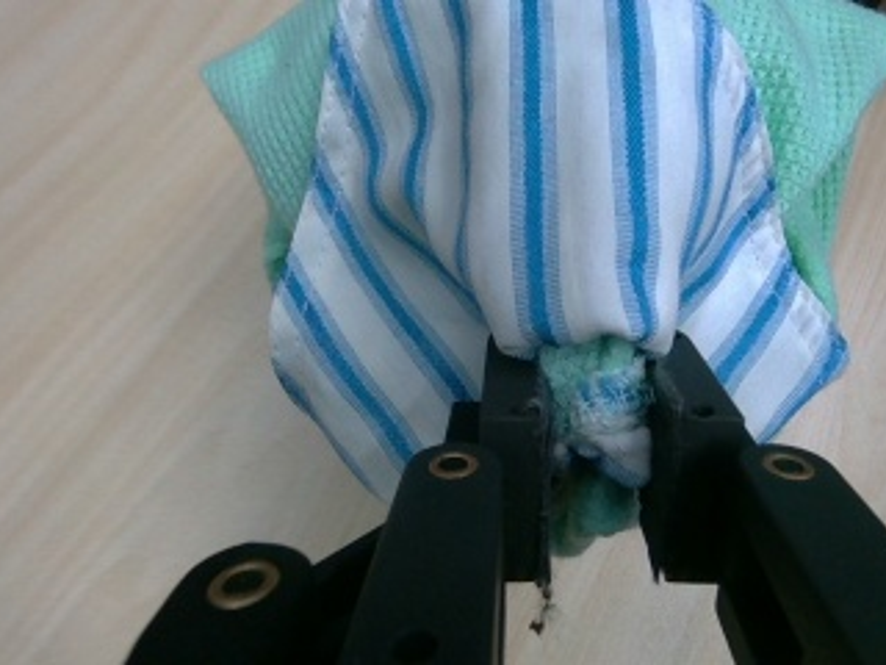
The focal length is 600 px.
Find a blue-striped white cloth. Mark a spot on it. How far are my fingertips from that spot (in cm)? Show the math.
Where the fingertips would meet: pixel (582, 372), depth ≈ 11.4 cm
Blue-striped white cloth: pixel (541, 211), depth ≈ 8.2 cm
Forward = object depth - fingertip depth = 8.2 - 11.4 = -3.2 cm
Right of the fingertips ≈ -0.8 cm
Down from the fingertips ≈ -2.4 cm
Distance = √(forward² + right² + down²) = √((-3.2)² + (-0.8)² + (-2.4)²) = 4.1 cm
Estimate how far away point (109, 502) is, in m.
0.17
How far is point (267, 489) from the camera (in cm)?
17.8
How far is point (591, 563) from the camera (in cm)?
18.2
